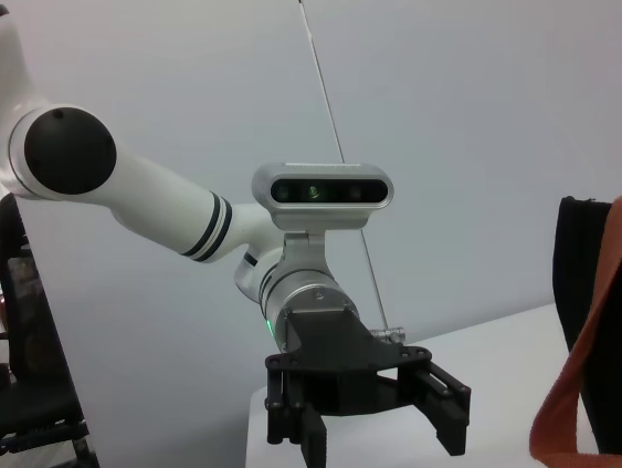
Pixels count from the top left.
A straight line from the black chair near <14, 380> to the spot at pixel <172, 82> would be 165 centimetres long.
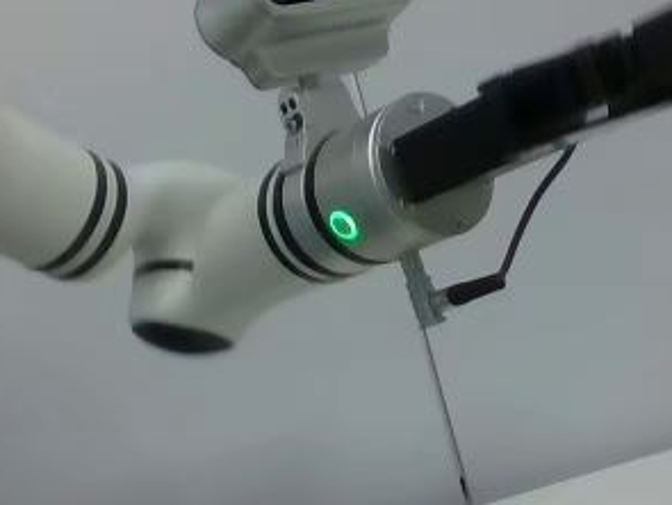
A straight line from the spot at pixel <28, 290> to the spot at pixel <433, 183> would be 41 centimetres long.
